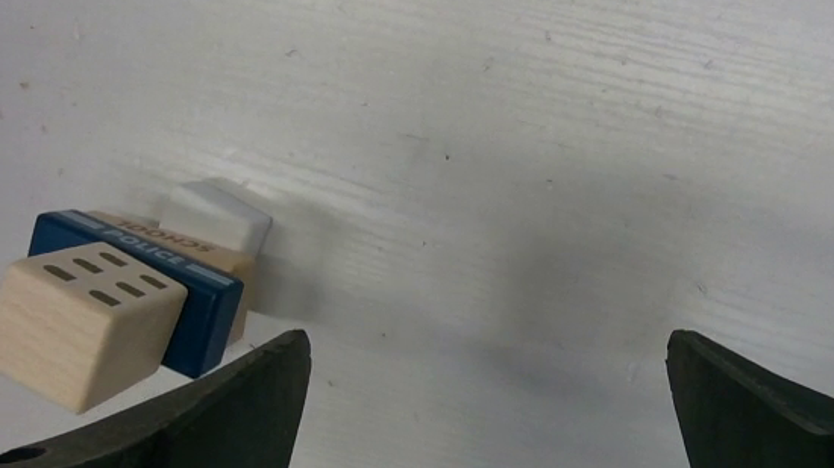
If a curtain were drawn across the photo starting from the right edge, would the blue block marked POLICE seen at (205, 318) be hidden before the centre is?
No

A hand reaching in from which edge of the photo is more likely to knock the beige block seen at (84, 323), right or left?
Left

